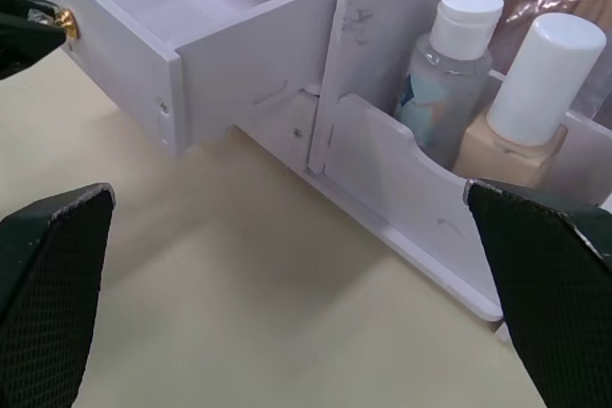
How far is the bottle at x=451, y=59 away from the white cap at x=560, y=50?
42mm.
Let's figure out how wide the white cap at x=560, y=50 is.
24mm.
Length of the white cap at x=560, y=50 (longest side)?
49mm.
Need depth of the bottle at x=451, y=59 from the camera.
213mm.
